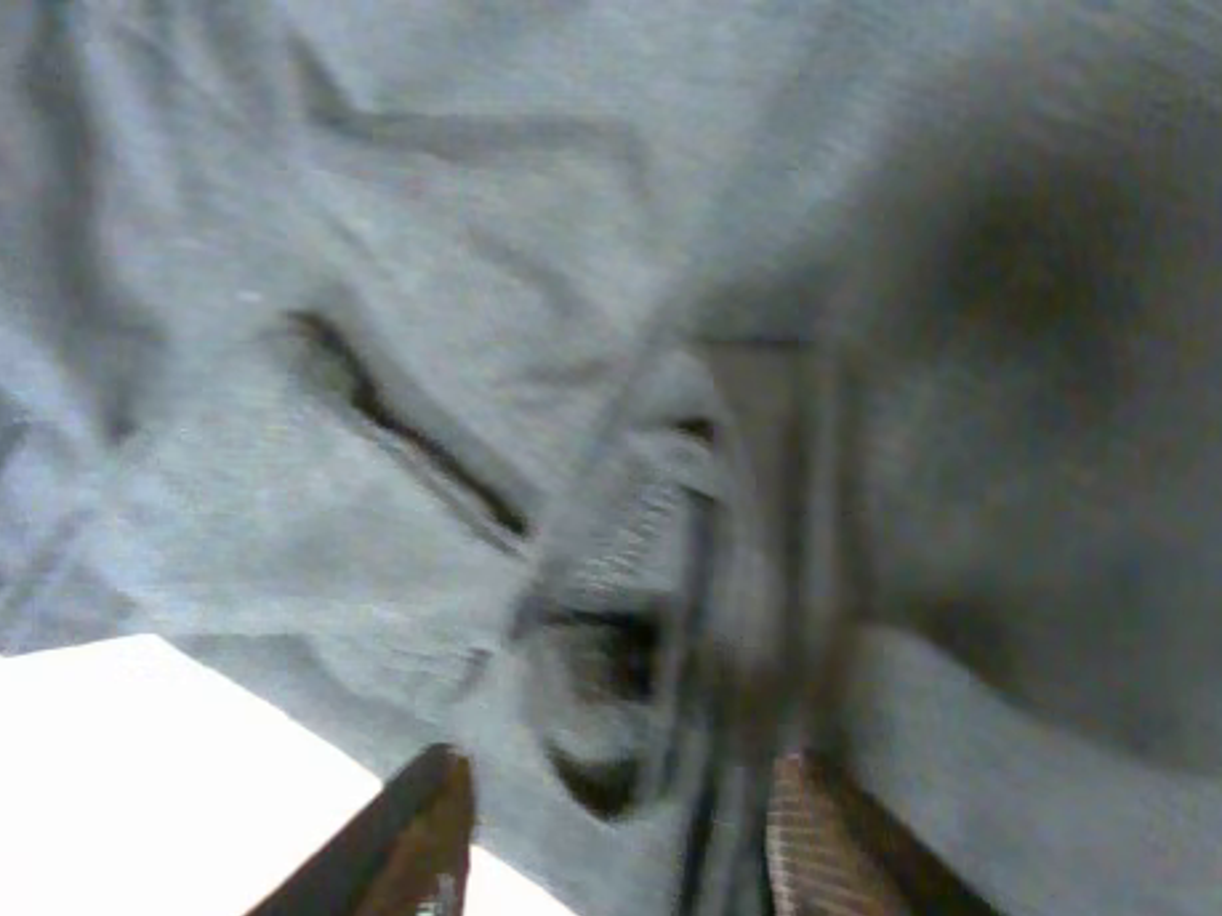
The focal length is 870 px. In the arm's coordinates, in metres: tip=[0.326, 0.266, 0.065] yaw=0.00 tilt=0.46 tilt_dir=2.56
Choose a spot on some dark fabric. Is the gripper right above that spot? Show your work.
Dark fabric: at (666, 384)
Going straight down, the gripper lands at: (750, 627)
Gap right in the picture ≈ -0.017 m
Gap up in the picture ≈ 0.040 m
Picture right, in the arm's axes = (cos(yaw), sin(yaw)) = (cos(0.00), sin(0.00)) = (1.000, 0.000)
Picture up, in the arm's axes = (-sin(yaw), cos(yaw)) = (0.000, 1.000)
Move = gap right × picture right + gap up × picture up = -0.017 × (1.000, 0.000) + 0.040 × (0.000, 1.000) = (-0.017, 0.040) m
Goal = tip + move = (0.326, 0.266) + (-0.017, 0.040) = (0.309, 0.306) m
Distance to move = √((-0.017)² + 0.040²) = 0.043 m
Lined up (within 0.02 m)? 0.043 ≥ 0.02, so no
